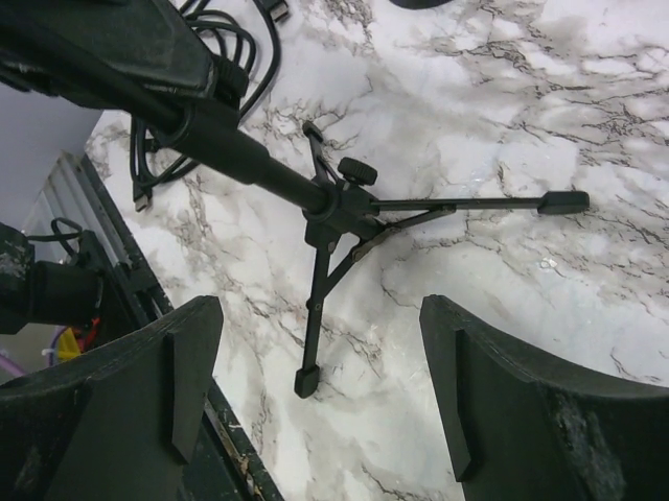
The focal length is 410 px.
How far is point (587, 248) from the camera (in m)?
0.20
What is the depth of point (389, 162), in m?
0.28
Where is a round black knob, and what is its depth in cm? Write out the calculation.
Pixel: (359, 172)
Opposite edges: (340, 164), (375, 181)
Apparent size = sqrt((375 - 340)^2 + (181 - 164)^2) = 39 px
Physical size: about 2.1 cm
Depth = focal length * physical size / apparent size = 410 * 2.1 / 39 = 22.1 cm
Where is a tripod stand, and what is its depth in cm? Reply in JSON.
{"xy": [336, 203], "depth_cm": 20.0}
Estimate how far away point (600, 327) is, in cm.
18.9
